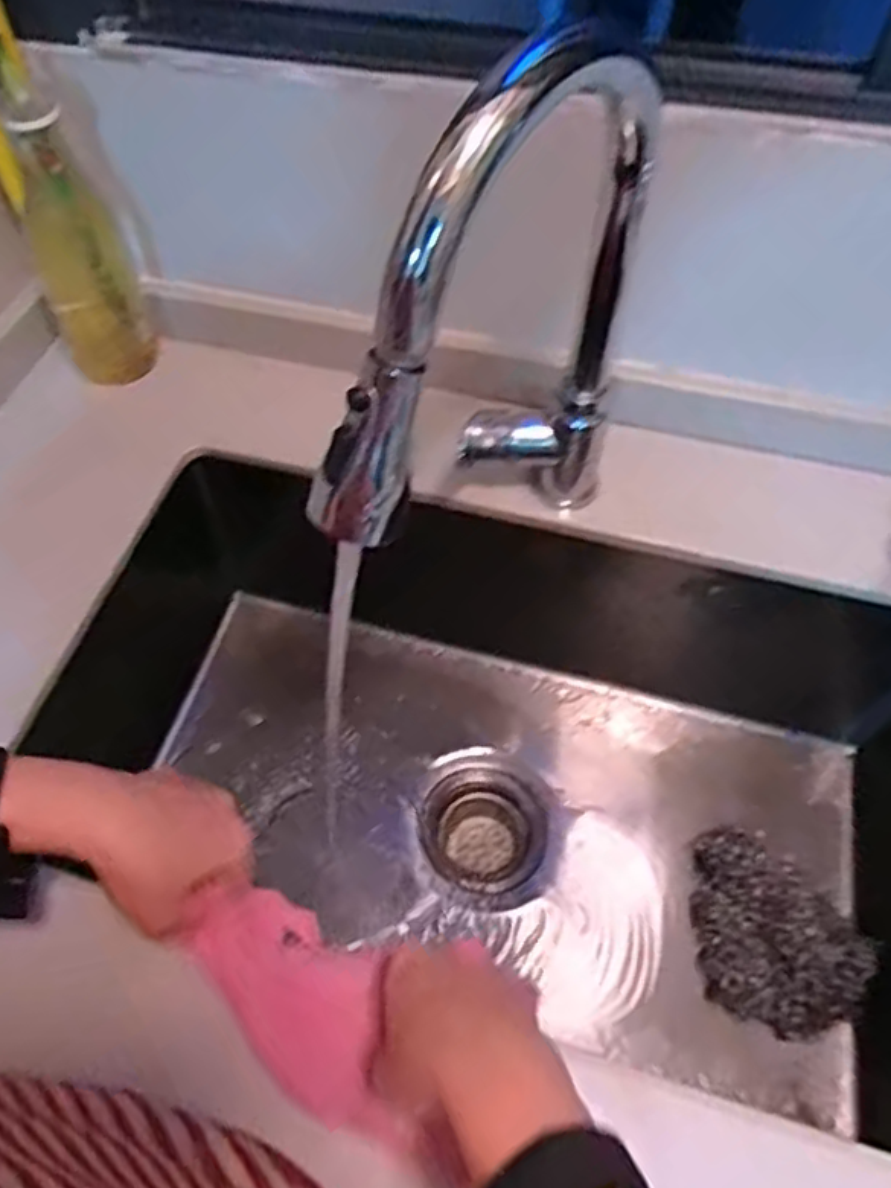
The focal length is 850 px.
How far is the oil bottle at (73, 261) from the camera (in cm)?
67.8
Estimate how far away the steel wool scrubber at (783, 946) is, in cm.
65.4
